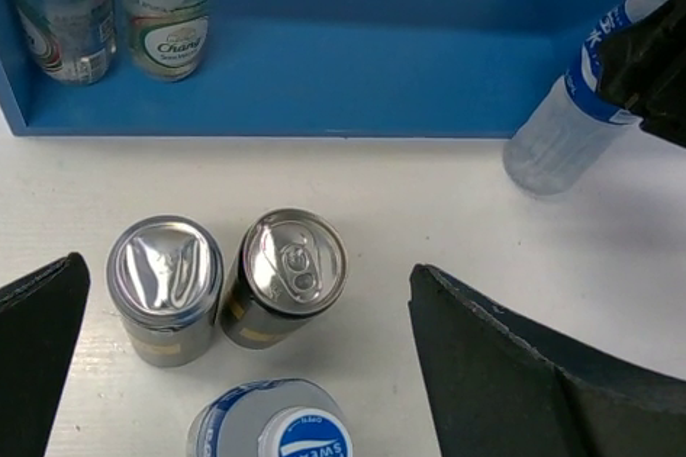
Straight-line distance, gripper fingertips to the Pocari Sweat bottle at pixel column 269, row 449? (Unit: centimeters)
8.4 centimeters
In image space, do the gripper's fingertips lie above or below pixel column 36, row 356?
above
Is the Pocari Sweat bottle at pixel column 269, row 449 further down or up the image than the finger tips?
down
